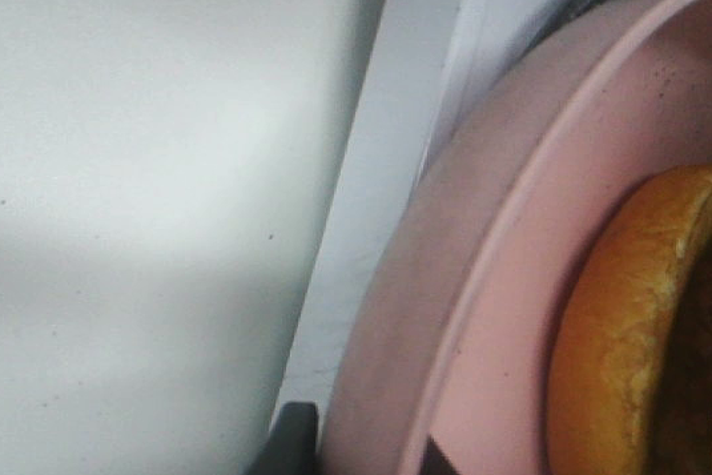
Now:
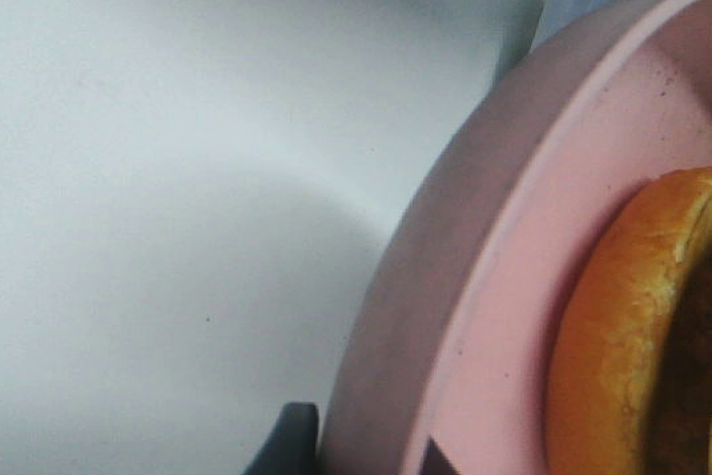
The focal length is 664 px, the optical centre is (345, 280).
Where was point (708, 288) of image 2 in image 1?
moved
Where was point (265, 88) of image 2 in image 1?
out of view
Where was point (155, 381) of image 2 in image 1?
out of view
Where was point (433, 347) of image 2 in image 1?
moved
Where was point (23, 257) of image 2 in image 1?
out of view
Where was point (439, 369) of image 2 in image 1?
moved
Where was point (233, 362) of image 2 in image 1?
out of view
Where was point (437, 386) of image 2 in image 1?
moved
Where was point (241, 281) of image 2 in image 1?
out of view
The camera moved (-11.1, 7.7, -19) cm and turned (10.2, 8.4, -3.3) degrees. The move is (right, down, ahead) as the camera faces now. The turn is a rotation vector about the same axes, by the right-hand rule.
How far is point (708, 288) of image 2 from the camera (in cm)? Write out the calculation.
Same point in image 1: it moved, so can't triangulate
Estimated depth ≈ 13.5 cm
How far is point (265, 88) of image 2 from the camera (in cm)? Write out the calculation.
Same point in image 1: out of view, so can't triangulate
Estimated depth ≈ 26.7 cm
